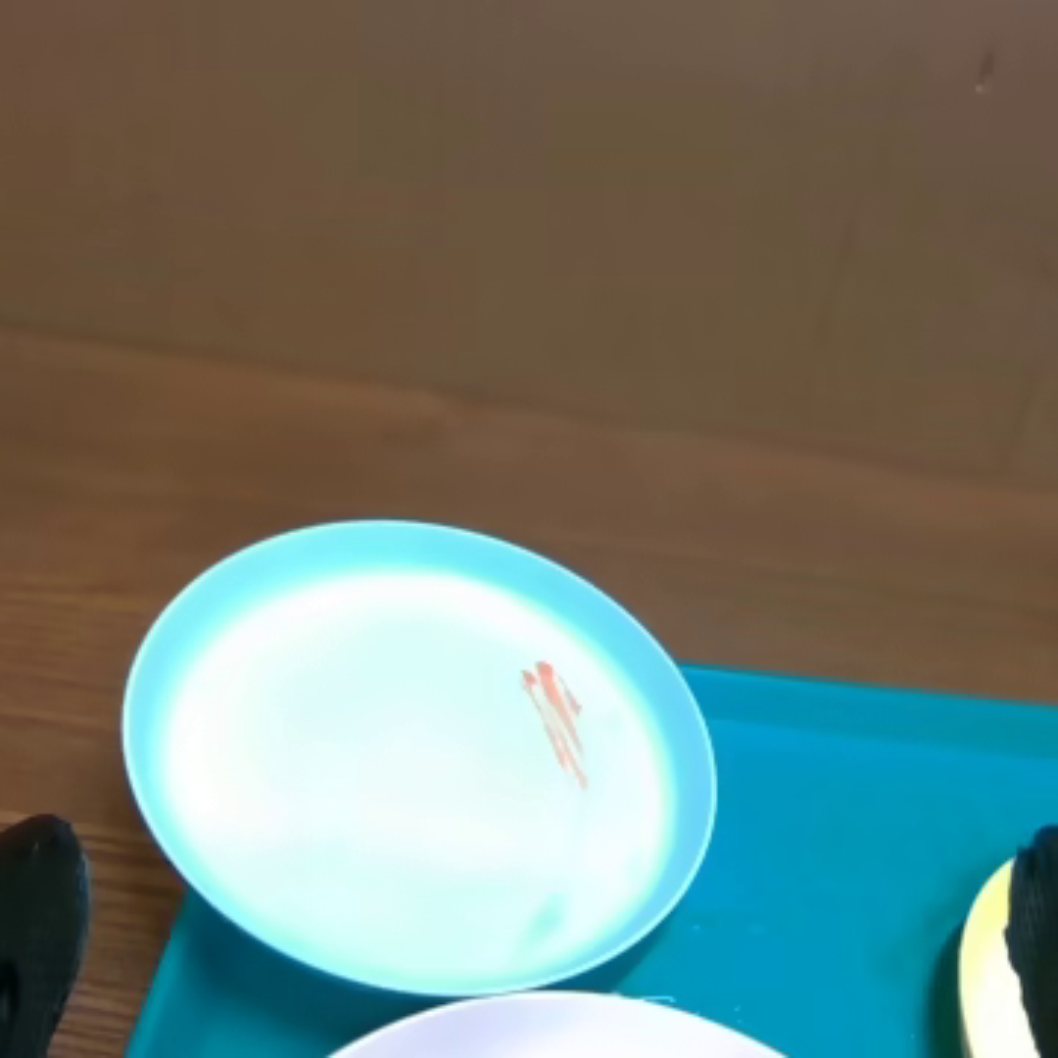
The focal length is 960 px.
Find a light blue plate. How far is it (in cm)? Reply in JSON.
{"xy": [418, 739], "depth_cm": 32.3}
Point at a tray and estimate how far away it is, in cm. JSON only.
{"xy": [889, 783], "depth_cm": 35.7}
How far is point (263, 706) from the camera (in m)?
0.313
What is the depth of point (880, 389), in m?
0.609
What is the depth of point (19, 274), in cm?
57.7
